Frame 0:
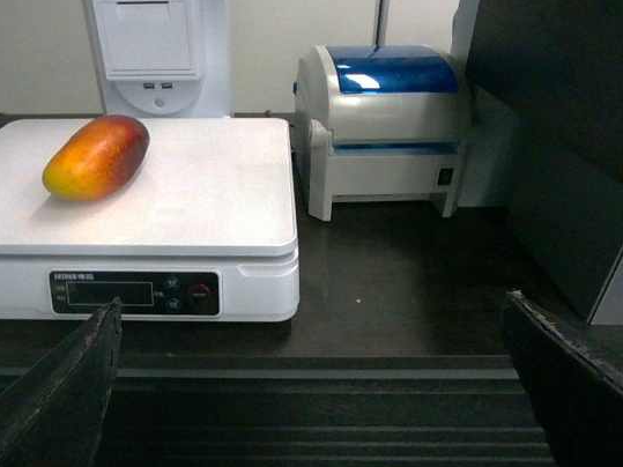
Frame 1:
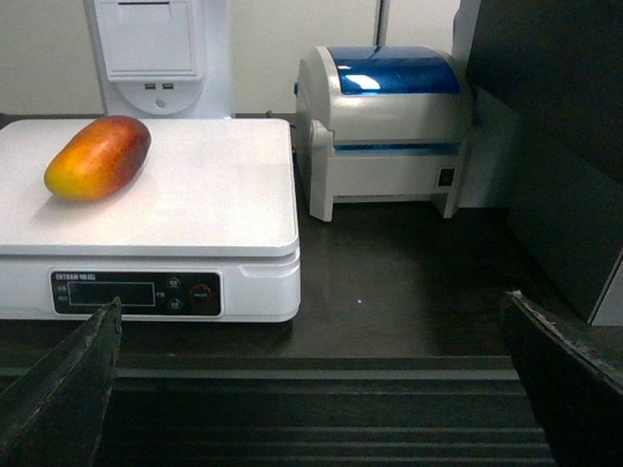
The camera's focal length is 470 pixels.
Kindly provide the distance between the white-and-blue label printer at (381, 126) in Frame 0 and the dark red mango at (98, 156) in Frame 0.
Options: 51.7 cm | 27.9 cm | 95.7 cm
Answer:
27.9 cm
